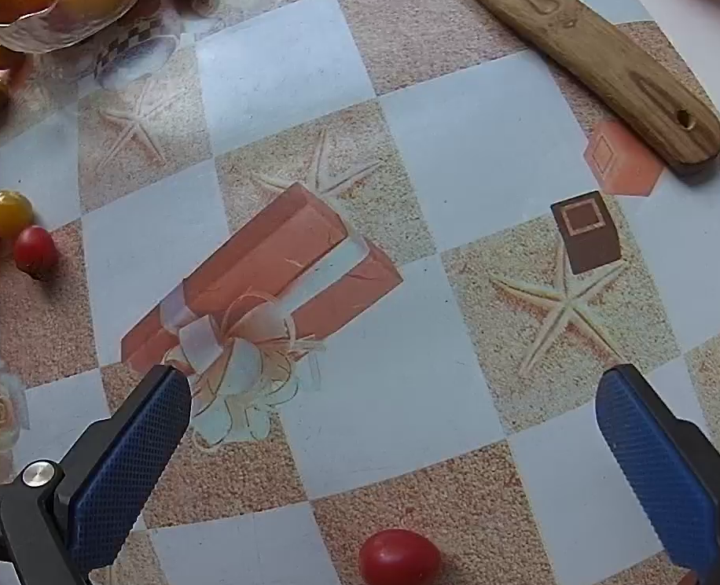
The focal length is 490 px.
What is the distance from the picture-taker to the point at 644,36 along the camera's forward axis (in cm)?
15.4

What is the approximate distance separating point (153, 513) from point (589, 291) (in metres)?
0.171

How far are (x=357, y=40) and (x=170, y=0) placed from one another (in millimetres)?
106

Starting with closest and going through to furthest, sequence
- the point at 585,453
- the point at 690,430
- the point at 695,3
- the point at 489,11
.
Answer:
the point at 690,430 → the point at 585,453 → the point at 489,11 → the point at 695,3

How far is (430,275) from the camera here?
15.4 centimetres

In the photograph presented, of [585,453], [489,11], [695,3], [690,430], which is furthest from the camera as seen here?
[695,3]

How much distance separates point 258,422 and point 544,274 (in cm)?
10.5

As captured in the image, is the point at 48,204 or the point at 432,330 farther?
the point at 48,204

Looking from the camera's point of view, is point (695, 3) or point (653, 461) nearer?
point (653, 461)

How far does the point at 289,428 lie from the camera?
152 millimetres

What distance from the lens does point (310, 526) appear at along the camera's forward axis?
146mm

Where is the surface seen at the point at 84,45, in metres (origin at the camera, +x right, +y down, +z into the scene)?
(-0.148, -0.122, 0.199)

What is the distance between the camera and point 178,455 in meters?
0.156

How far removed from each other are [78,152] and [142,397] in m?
0.145

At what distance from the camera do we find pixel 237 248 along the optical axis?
0.542 ft

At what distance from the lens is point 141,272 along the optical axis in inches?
6.67

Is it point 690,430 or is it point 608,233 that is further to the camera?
point 608,233

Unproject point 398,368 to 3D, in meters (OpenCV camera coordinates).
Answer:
(0.012, 0.024, 0.151)

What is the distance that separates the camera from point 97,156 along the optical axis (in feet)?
0.600

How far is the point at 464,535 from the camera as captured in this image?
138 millimetres

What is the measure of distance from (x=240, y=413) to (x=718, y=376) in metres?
0.163

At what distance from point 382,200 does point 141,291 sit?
0.095 metres

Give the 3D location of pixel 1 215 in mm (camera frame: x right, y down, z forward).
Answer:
(-157, -27, 166)
